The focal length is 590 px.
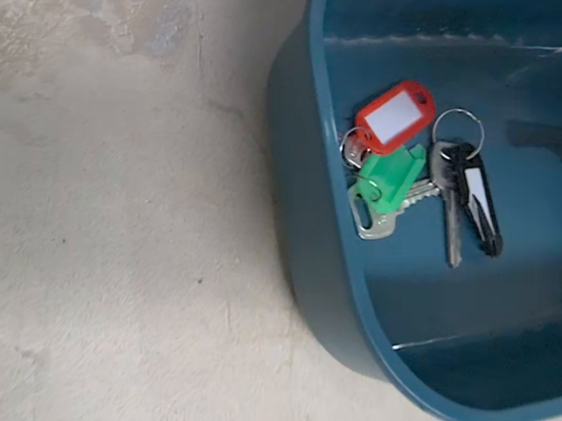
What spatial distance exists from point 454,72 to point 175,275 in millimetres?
167

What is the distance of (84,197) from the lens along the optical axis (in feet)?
0.700

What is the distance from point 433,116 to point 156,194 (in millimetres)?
136

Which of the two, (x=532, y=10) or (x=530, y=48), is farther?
(x=530, y=48)

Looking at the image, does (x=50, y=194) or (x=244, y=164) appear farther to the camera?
(x=244, y=164)

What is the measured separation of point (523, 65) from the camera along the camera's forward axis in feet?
1.033

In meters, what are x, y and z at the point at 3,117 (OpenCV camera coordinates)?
(-0.103, -0.033, 0.206)

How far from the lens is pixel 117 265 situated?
0.704 feet

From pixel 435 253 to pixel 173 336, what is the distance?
12.3 centimetres

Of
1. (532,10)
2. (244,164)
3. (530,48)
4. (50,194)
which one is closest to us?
(50,194)

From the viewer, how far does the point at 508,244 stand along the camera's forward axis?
0.952ft

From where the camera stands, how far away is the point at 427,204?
27.6 cm

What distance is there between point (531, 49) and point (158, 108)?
0.666 feet

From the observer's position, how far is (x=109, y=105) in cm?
22.3

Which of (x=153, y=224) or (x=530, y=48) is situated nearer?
(x=153, y=224)

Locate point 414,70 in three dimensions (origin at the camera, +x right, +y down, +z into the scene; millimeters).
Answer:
(61, -63, 285)

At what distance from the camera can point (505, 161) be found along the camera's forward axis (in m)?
0.298

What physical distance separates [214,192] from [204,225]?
0.53 inches

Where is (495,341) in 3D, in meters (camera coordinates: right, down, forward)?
(0.092, 0.053, 0.276)

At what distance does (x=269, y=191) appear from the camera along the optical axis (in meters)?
0.246

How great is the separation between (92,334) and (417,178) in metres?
0.156

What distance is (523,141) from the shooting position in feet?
0.999

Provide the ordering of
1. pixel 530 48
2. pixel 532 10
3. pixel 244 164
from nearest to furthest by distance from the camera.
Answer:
pixel 244 164 < pixel 532 10 < pixel 530 48
